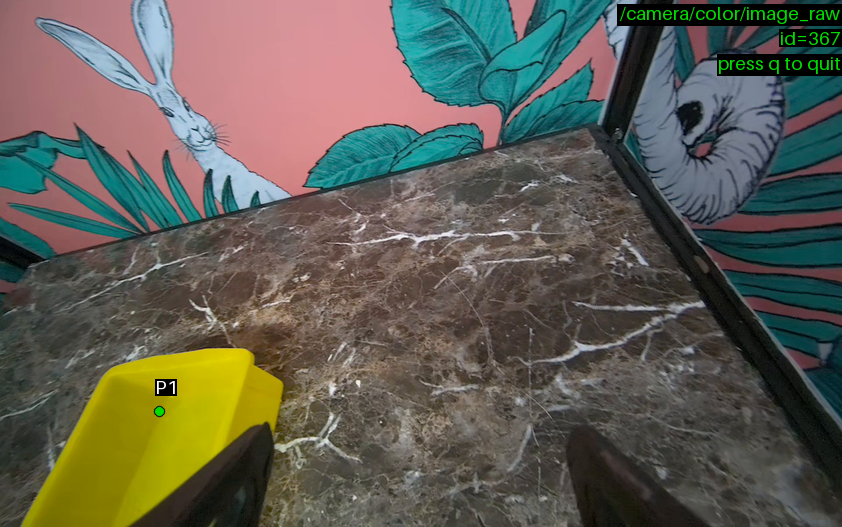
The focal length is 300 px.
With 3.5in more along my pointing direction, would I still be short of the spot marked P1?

yes

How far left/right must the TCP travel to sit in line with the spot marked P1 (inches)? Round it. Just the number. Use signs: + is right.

-12

